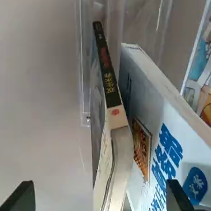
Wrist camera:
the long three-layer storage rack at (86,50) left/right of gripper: left
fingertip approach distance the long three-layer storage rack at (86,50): 19 cm
